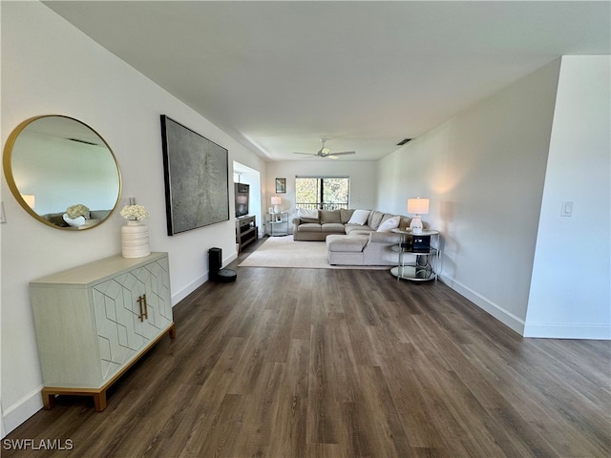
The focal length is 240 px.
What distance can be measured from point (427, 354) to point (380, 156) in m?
6.15

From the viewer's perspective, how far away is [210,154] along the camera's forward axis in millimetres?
3564

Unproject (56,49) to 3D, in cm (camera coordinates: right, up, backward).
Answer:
(-155, 112, -152)

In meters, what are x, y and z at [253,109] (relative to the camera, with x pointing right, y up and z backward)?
(-0.66, 1.53, -3.11)

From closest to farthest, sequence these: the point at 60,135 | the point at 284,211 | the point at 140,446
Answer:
the point at 140,446 → the point at 60,135 → the point at 284,211

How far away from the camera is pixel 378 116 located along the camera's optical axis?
3.41 metres

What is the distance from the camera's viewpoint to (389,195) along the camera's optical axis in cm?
655

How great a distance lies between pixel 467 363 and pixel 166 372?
226 centimetres

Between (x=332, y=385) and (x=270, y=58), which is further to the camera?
(x=270, y=58)

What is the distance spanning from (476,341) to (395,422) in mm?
1278

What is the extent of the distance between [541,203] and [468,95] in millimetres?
1402

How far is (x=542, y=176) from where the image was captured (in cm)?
208

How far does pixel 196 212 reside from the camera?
3.20 metres

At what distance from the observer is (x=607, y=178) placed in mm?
2021

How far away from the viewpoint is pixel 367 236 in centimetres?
518

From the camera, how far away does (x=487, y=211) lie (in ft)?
9.00

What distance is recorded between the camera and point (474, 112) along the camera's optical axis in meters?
2.96

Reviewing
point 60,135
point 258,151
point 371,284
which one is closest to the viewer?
point 60,135

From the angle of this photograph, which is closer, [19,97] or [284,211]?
[19,97]

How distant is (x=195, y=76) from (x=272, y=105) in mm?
940

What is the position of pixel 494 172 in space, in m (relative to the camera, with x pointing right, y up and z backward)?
(2.04, 0.62, -2.65)

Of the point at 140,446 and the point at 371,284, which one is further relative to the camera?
the point at 371,284

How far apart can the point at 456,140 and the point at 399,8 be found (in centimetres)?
247
